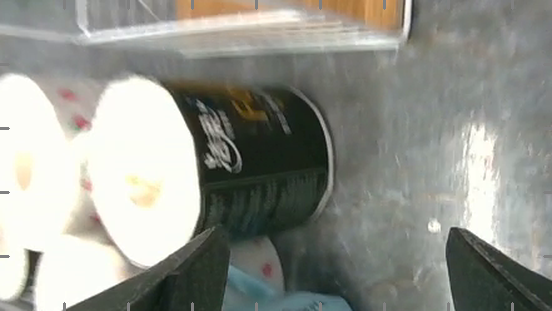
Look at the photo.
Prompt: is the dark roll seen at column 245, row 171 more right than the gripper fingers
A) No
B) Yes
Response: A) No

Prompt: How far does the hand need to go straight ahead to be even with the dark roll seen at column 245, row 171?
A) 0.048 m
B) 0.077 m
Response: B) 0.077 m

